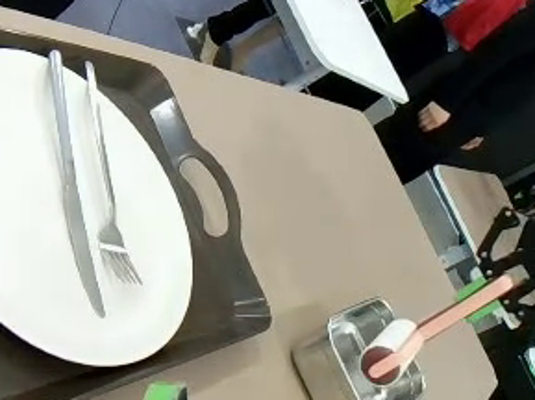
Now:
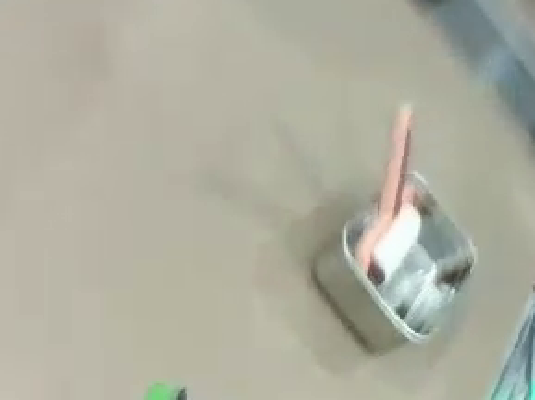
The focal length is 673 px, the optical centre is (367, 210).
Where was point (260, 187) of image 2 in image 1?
[259, 271]
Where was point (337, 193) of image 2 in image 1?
[317, 300]
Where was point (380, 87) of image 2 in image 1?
[358, 232]
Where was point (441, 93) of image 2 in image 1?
[405, 256]
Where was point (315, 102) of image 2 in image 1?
[309, 223]
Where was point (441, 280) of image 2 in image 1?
out of view
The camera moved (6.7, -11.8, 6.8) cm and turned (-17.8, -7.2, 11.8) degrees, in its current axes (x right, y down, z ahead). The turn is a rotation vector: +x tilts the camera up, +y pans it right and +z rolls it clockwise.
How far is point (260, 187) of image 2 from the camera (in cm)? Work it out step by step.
In image 1: (259, 271)
Lens distortion: small
Corrected for the turn = (259, 271) rotated by (17.8, 7.2, -11.8) degrees = (337, 73)
Shift in y = 73 - 187 = -114 px
Pixels from centre = 73 - 210 = -137 px
Depth = (focal length * move down - pixels from centre * move ahead) / shift = (673 * (-11.8) - (-137) * 6.8) / (-114) = (-7941.4 - (-931.6)) / (-114) = -7009.8 / (-114) = 61.5 cm
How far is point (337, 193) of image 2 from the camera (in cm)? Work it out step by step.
In image 1: (317, 300)
Lens distortion: small
Corrected for the turn = (317, 300) rotated by (17.8, 7.2, -11.8) degrees = (400, 90)
Shift in y = 90 - 193 = -103 px
Pixels from centre = 90 - 210 = -120 px
Depth = (focal length * move down - pixels from centre * move ahead) / shift = (673 * (-11.8) - (-120) * 6.8) / (-103) = (-7941.4 - (-816)) / (-103) = -7125.4 / (-103) = 69.2 cm
